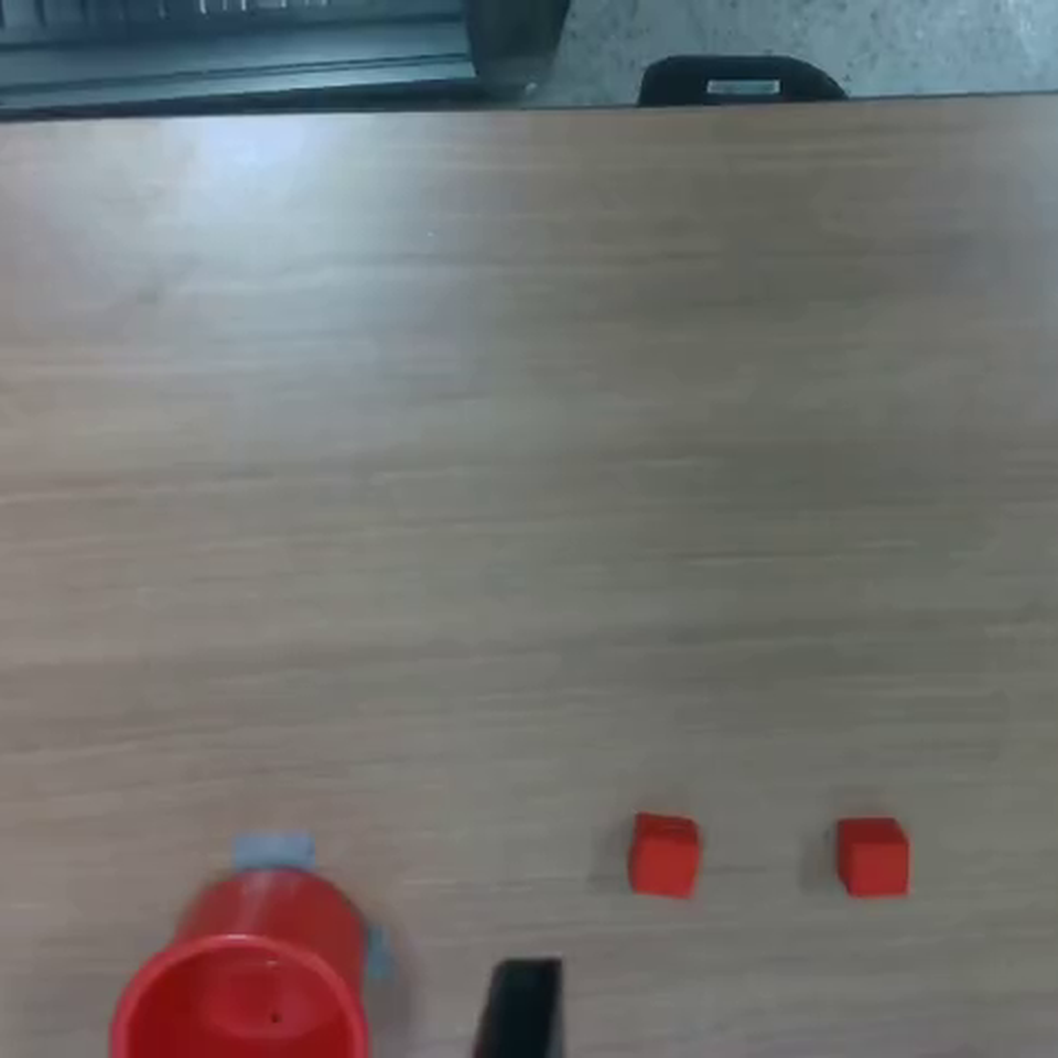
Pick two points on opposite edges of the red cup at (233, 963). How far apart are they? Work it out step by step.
Physical span ≈ 8.1 cm
Opposite edges: (148, 963), (362, 963)
Span in pixels = 362 − 148 = 214 px
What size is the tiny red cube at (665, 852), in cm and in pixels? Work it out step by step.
Physical span ≈ 3.3 cm
Opposite edges: (660, 896), (670, 817)
Span in pixels = √((670 − 660)² + (896 − 817)²) = 80 px
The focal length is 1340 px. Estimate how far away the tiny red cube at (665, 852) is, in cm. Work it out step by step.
Depth = focal length × physical span ÷ span in pixels = 1340 × 3.3 ÷ 80 = 55.3 cm
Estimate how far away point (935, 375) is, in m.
0.564
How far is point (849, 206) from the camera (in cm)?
54.5
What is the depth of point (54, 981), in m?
0.577
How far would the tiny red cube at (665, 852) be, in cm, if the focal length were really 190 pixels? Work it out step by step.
Depth = focal length × physical span ÷ span in pixels = 190 × 3.3 ÷ 80 = 7.8 cm
